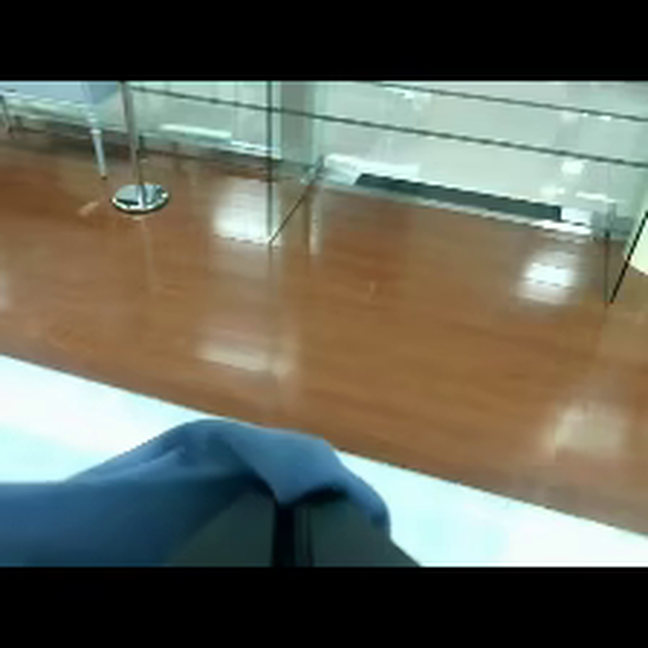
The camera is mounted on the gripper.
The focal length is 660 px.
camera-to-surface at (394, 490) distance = 88.2 cm
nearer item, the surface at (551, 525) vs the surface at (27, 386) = The surface at (551, 525)
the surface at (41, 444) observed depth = 92.4 cm
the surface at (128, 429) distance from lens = 94.9 cm
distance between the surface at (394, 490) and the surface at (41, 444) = 49.0 cm
